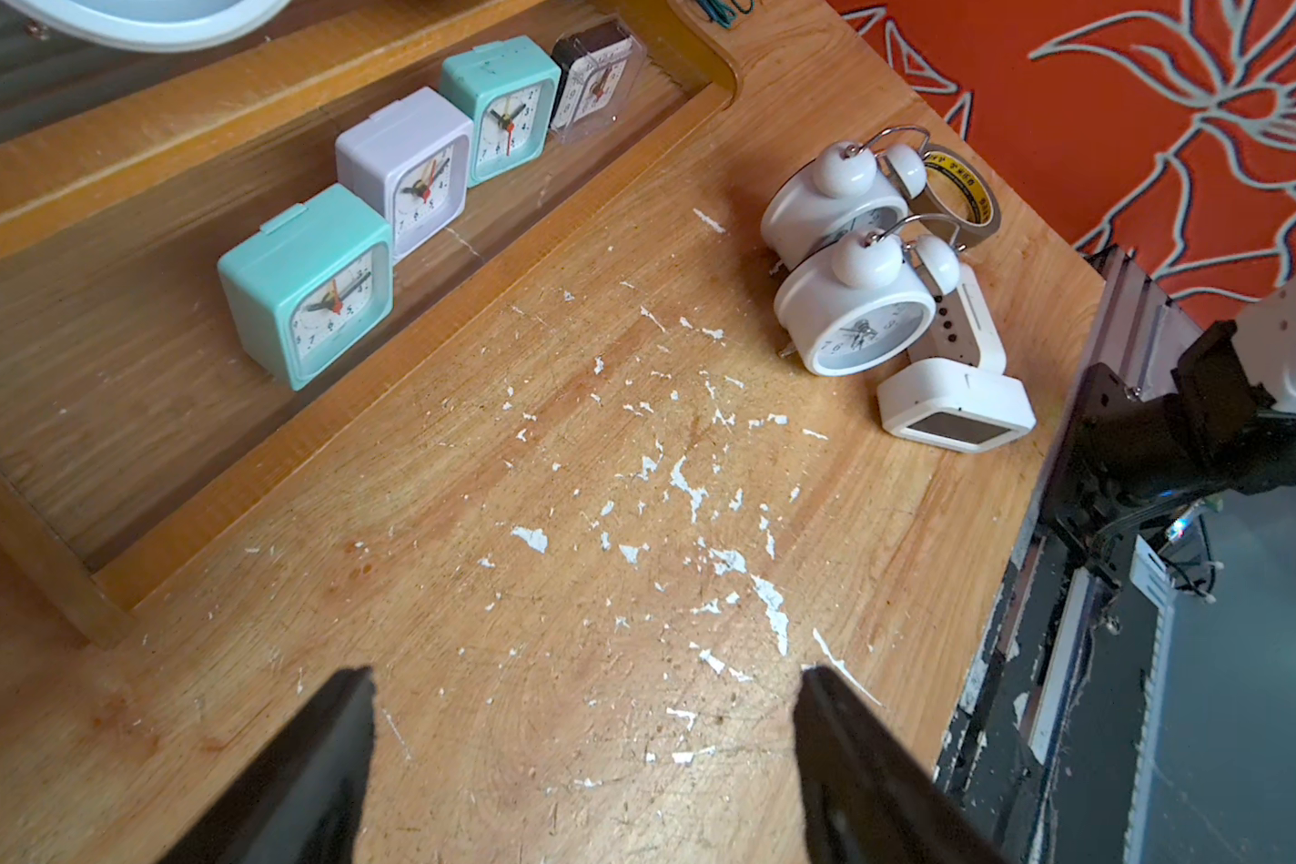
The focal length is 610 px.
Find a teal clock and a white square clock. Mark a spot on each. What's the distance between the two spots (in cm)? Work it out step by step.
Teal clock: pixel (308, 277), depth ≈ 23.0 cm
White square clock: pixel (406, 147), depth ≈ 27.3 cm
Difference across the image ≈ 6.4 cm
Depth difference = 27.3 - 23.0 = 4.3 cm
Total distance = √(difference across the image² + depth difference²) = √(6.4² + 4.3²) = 7.7 cm
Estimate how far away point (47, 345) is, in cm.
25.7
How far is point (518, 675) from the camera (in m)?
0.27
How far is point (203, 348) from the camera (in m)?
0.28
